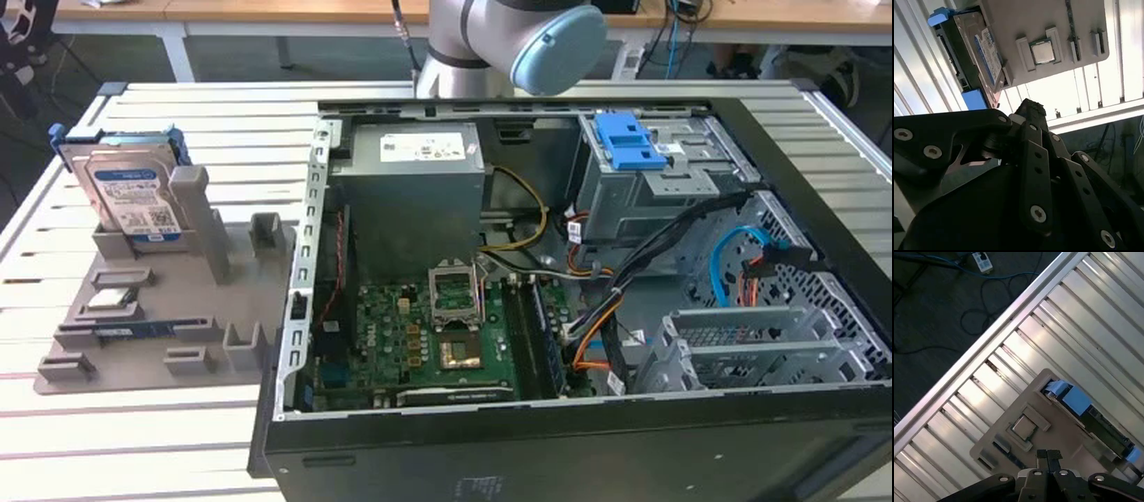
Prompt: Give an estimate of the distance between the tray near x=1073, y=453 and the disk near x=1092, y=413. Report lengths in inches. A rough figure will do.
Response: 7 inches.

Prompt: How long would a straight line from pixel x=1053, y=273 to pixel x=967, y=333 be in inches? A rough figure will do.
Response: 36 inches.

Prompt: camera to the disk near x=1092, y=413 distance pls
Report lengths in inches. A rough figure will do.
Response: 9 inches.

